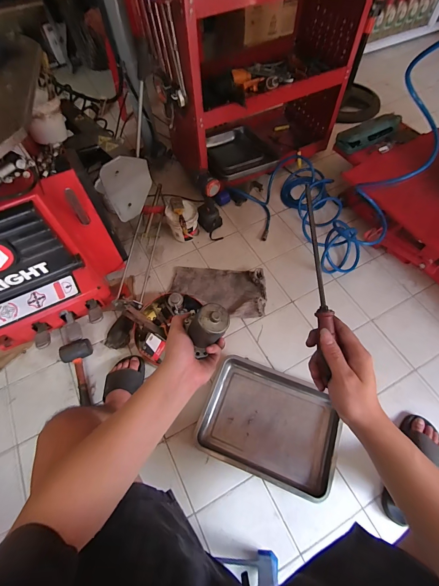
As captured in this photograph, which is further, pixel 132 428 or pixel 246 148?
pixel 246 148

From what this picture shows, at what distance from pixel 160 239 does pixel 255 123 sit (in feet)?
3.07

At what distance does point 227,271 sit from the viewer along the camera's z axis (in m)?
1.12

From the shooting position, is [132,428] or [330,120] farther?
[330,120]

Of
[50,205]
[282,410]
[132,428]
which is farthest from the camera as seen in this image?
[282,410]

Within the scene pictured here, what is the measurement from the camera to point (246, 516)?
767 millimetres

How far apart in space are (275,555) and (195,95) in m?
1.32

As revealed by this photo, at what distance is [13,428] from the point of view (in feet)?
2.88

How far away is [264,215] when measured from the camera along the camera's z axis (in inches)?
49.48

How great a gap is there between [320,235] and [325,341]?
0.92 metres

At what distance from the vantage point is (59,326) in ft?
3.31

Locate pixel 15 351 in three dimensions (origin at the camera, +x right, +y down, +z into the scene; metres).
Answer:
(-0.704, 0.203, 0.987)

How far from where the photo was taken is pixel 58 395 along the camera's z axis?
0.91 m

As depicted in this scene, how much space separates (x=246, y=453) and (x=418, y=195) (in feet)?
3.68

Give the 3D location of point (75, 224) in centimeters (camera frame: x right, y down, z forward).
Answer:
(-44.9, -21.4, 89.2)

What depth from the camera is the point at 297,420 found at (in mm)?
865

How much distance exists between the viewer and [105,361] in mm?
968

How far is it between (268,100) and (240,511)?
134.6 cm

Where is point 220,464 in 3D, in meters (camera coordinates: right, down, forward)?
(0.004, 0.491, 0.820)

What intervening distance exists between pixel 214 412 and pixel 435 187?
1.14 metres

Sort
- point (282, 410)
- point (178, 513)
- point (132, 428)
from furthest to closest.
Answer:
point (282, 410) → point (178, 513) → point (132, 428)

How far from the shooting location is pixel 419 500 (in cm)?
32.7
